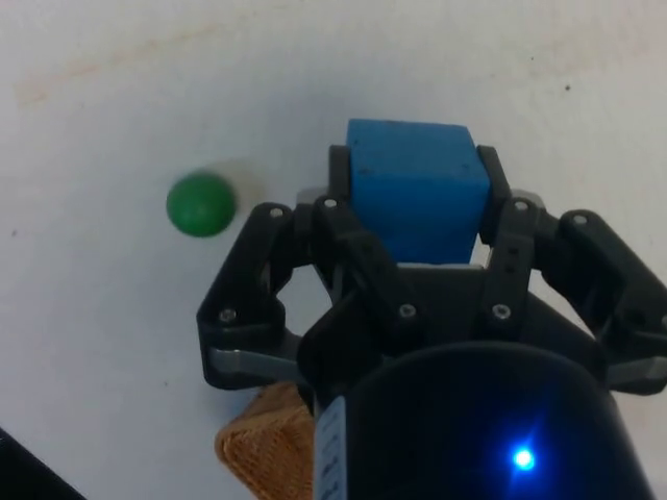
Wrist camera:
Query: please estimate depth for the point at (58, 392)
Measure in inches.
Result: Approx. 22.6 inches.
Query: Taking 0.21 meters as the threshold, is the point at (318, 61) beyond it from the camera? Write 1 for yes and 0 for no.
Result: 1
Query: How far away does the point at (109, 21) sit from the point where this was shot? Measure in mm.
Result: Approx. 366 millimeters.
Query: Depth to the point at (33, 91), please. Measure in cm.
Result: Approx. 39.3 centimeters.
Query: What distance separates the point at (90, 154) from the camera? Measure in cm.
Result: Approx. 42.1 centimeters.
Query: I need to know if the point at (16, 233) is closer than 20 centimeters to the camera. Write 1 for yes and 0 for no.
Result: 0
